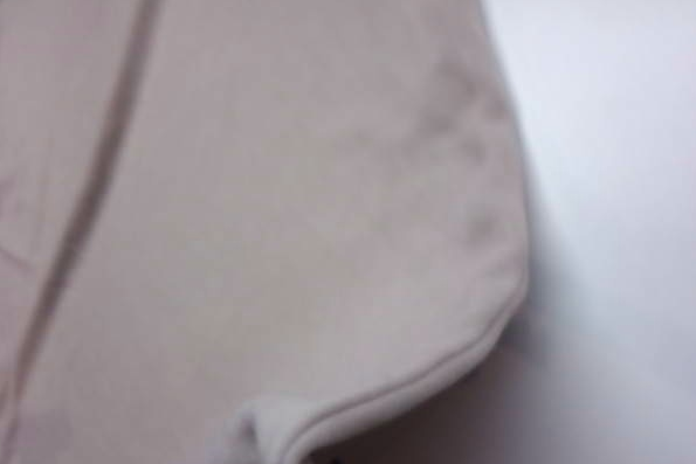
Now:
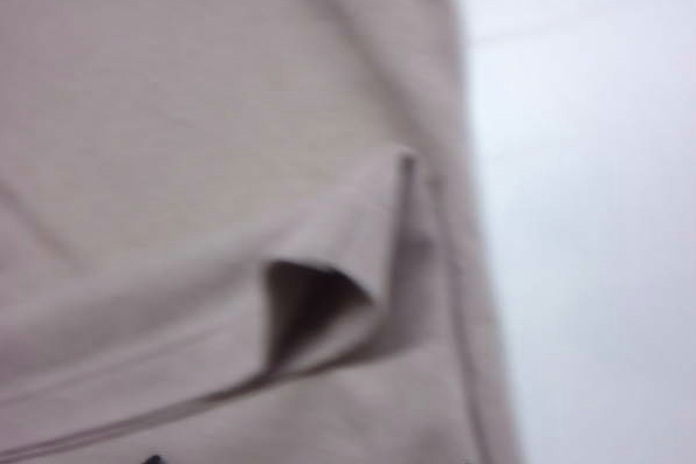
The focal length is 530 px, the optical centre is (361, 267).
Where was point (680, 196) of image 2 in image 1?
out of view
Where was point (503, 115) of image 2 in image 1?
out of view
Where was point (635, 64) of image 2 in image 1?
out of view
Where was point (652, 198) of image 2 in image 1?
out of view
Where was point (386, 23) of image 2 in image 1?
out of view
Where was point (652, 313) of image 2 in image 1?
out of view
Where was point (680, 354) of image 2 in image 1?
out of view
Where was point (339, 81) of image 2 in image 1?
out of view
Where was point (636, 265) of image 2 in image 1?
out of view
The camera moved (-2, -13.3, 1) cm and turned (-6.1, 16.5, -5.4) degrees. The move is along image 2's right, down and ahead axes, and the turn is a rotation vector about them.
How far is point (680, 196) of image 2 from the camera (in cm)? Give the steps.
Match in image 1: out of view, so can't triangulate
Estimated depth ≈ 12.6 cm
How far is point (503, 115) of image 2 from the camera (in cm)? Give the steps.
Match in image 1: out of view, so can't triangulate
Estimated depth ≈ 14.4 cm
